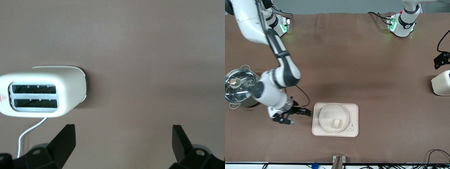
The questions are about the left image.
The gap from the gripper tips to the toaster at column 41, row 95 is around 39.5 centimetres.
